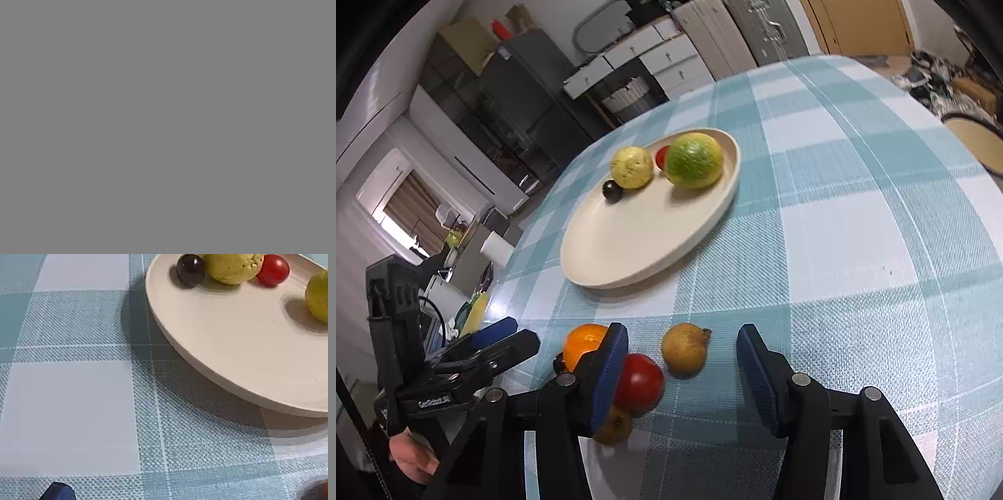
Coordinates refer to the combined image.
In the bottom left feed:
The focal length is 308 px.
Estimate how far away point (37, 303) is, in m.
0.198
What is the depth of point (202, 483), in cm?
15.2
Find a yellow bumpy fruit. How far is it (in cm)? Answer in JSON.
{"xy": [232, 255], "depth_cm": 21.5}
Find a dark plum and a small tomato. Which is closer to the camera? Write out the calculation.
Dark plum: at (190, 270), depth ≈ 22.1 cm
Small tomato: at (272, 270), depth ≈ 24.8 cm
Compare the depths: 22.1 < 24.8
Closer: dark plum
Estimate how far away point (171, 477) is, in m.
0.149
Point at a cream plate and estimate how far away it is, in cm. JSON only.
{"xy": [261, 354], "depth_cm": 21.0}
